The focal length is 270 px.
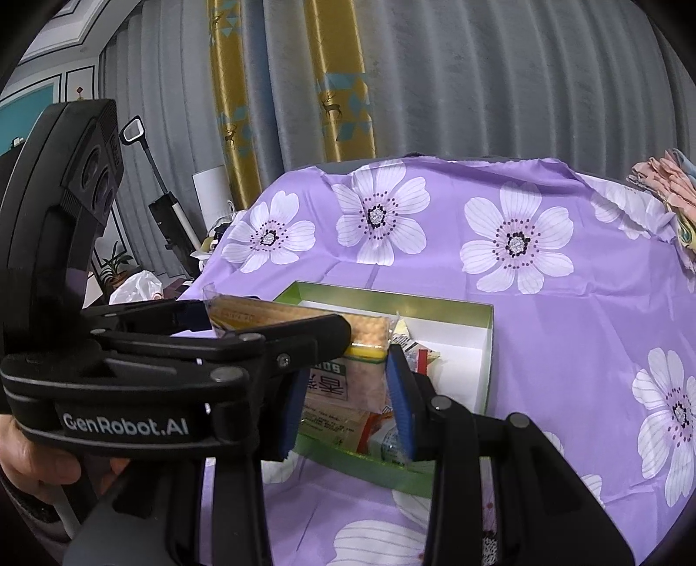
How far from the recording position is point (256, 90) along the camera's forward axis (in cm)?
83.5

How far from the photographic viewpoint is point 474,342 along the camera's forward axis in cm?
29.8

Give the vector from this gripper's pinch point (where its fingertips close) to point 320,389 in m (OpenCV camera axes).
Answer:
(-0.017, 0.019, 0.005)

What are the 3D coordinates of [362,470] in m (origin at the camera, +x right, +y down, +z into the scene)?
(0.010, 0.145, 0.171)

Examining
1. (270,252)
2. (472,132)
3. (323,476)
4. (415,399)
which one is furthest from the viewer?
(472,132)

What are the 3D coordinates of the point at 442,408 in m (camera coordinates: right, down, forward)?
(0.029, 0.039, 0.074)

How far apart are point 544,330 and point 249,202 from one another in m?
1.25

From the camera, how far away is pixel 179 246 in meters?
1.20

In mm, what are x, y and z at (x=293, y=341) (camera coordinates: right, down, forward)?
(-18, 19, 84)

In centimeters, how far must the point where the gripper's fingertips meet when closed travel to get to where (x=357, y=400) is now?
2.4

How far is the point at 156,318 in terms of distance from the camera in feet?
0.37

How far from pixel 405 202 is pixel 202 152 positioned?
3.900ft

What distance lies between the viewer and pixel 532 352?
271 mm

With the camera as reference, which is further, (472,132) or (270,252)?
(472,132)

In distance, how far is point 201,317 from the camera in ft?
0.46

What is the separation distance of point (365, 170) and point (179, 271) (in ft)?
5.56

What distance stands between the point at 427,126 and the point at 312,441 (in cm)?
96.1

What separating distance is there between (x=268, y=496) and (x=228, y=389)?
223 millimetres

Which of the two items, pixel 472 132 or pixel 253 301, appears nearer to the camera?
pixel 253 301

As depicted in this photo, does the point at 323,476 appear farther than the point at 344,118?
No

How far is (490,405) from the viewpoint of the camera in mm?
230

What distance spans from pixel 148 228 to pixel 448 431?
85.85 inches

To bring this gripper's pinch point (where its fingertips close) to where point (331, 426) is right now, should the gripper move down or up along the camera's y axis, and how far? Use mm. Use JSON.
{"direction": "down", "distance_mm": 81}

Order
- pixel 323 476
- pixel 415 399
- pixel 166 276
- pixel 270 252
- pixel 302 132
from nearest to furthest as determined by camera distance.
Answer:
pixel 415 399 → pixel 323 476 → pixel 270 252 → pixel 302 132 → pixel 166 276

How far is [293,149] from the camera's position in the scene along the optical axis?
973 mm

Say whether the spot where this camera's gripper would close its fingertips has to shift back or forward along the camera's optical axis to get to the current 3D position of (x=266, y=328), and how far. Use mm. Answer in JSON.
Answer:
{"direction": "back", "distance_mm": 44}

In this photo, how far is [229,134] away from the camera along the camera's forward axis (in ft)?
3.29
